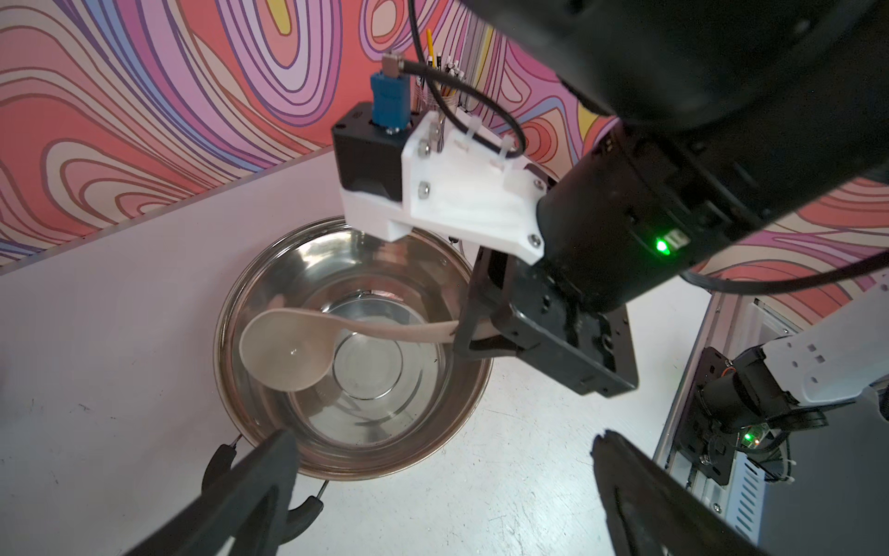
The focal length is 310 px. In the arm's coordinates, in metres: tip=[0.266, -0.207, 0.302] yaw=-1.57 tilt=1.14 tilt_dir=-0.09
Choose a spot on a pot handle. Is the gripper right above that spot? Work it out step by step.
Pot handle: pixel (301, 516)
Going straight down, the gripper lands at: (392, 508)
Error right in the image ≈ -0.067 m
Error up in the image ≈ -0.011 m
Image right, in the arm's axes = (cos(yaw), sin(yaw)) = (cos(-1.57), sin(-1.57)) = (0.001, -1.000)
Image up, in the arm's axes = (-sin(yaw), cos(yaw)) = (1.000, 0.001)
Move = error right · image right + error up · image up = -0.067 · (0.001, -1.000) + (-0.011) · (1.000, 0.001) = (-0.011, 0.067) m
Target = tip + move = (0.266, -0.207) + (-0.011, 0.067) = (0.255, -0.140) m
Length of the move = √((-0.011)² + 0.067²) = 0.068 m
Lined up (within 0.02 m)? 0.068 ≥ 0.02, so no
